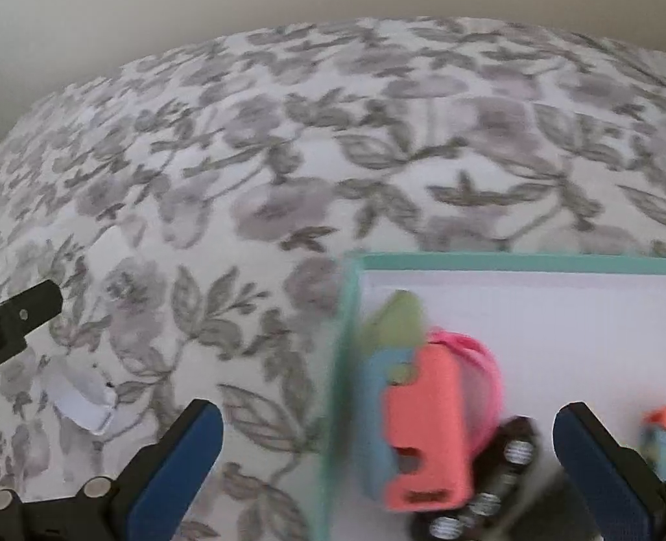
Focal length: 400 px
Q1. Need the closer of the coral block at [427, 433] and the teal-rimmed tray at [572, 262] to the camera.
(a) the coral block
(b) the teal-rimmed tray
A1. a

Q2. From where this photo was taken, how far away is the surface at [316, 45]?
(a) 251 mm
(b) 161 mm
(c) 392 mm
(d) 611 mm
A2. c

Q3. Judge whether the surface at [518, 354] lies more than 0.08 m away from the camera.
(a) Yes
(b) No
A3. a

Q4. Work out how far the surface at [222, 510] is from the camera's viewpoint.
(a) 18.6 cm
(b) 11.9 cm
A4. a

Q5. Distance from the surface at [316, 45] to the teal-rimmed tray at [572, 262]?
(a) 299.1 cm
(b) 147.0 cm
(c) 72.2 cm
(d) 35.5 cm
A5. d

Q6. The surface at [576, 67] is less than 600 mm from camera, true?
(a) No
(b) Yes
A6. b

